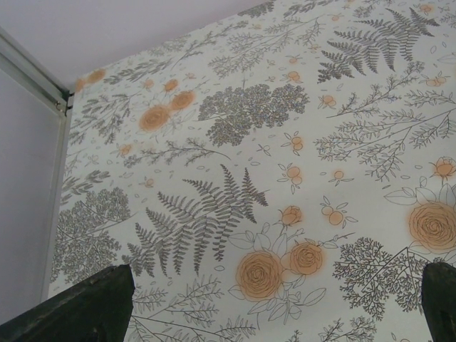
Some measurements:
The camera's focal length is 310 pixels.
what's the forward distance to the flowery cloth at [309, 147] from the fingertips along the gripper's pointing direction
Measure in inches. Answer: Estimated 8.5 in.
From the wrist camera view, is the flowery cloth at [309, 147] on the gripper's left side? (Y/N) Answer: N
